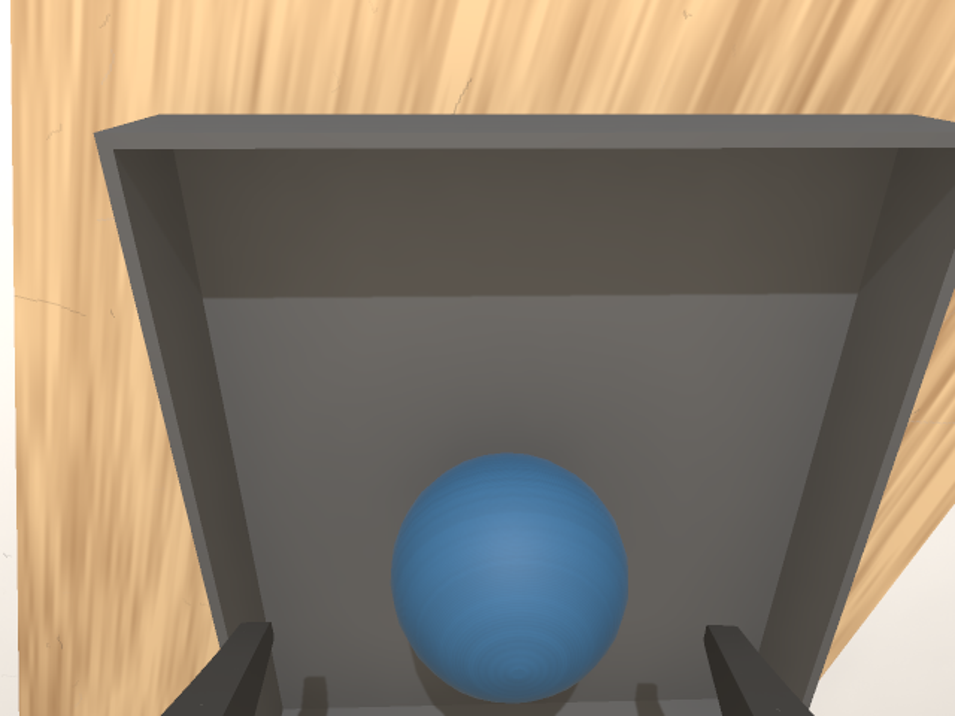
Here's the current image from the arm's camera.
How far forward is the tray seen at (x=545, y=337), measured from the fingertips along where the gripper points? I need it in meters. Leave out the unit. 0.045
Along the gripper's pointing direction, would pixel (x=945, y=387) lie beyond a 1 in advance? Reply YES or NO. YES
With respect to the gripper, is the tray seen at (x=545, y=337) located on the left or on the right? right
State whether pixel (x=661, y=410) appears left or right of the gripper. right
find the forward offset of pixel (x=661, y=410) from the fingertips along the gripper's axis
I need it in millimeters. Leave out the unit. 46
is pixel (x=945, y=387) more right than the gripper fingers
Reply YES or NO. YES
